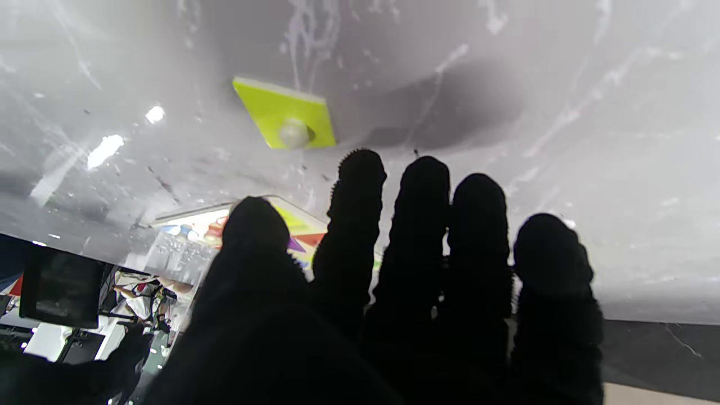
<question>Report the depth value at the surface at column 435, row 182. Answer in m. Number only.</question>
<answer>0.109</answer>
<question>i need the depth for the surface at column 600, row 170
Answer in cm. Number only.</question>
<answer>14.1</answer>
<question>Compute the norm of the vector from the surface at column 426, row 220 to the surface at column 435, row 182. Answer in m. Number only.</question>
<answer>0.014</answer>
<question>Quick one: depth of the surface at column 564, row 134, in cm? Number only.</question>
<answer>12.5</answer>
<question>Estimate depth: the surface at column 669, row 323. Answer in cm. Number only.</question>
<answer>37.2</answer>
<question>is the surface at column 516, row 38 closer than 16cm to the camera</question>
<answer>yes</answer>
